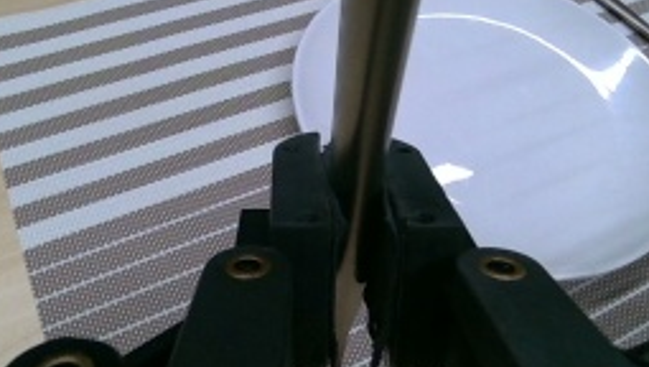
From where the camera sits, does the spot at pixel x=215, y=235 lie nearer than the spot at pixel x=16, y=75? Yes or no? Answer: Yes.
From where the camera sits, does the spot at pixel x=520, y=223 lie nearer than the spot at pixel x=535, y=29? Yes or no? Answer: Yes.
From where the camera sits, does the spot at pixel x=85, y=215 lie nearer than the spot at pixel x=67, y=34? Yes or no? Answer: Yes.
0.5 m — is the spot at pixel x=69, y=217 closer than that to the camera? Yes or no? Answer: Yes.
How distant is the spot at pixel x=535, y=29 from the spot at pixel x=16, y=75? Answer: 0.292 m.
